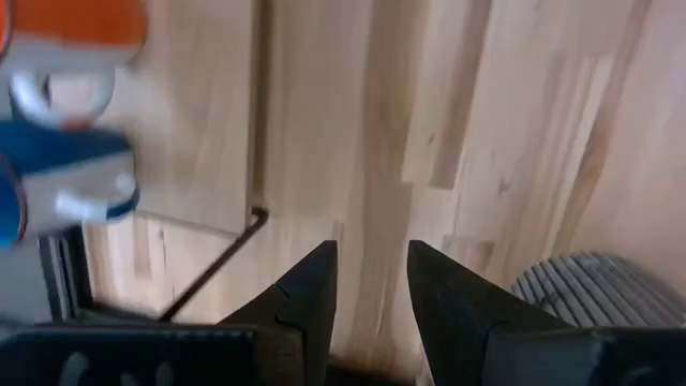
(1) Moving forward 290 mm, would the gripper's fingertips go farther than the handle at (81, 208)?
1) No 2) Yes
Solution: 2) Yes
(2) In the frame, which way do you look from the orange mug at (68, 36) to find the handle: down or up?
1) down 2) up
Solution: 1) down
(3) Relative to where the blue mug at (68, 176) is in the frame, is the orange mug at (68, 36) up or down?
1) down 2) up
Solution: 2) up
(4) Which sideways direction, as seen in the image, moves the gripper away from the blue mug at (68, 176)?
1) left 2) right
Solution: 2) right
